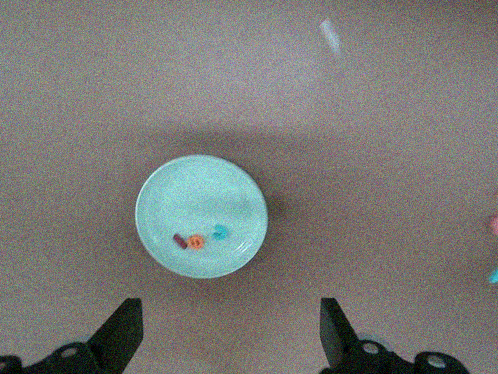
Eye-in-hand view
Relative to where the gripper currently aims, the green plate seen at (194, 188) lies 0.08 meters to the left and 0.04 meters up.
